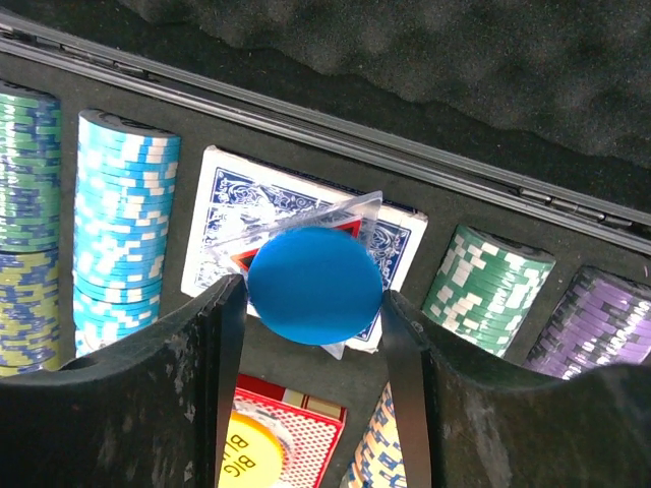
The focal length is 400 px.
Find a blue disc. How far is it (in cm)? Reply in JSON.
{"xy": [315, 282], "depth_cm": 14.2}
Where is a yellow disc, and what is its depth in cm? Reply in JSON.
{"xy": [251, 463], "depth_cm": 18.9}
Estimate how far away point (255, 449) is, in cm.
18.5
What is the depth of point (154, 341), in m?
0.10
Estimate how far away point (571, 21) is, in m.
0.11
